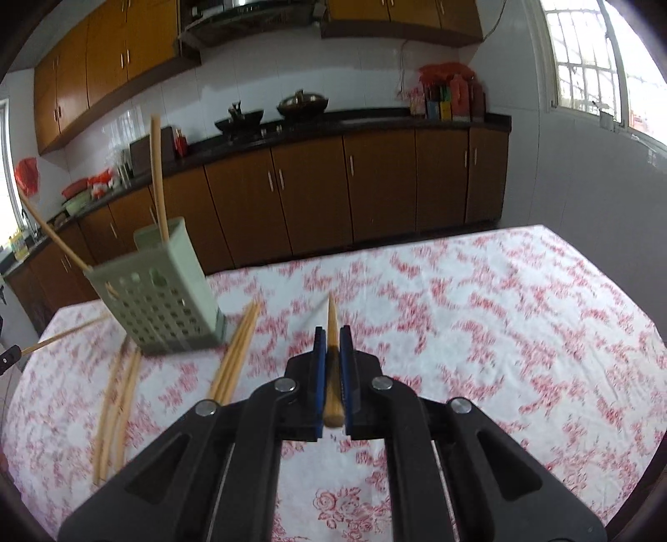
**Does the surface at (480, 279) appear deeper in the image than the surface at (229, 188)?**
no

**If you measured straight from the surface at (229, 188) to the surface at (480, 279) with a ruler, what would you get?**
4.3 ft

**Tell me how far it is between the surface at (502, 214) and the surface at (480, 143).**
2.0 ft

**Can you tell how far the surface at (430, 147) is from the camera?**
4.2 ft

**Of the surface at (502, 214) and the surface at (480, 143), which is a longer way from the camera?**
the surface at (502, 214)

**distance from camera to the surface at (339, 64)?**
4.6 ft

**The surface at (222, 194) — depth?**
4.2 ft

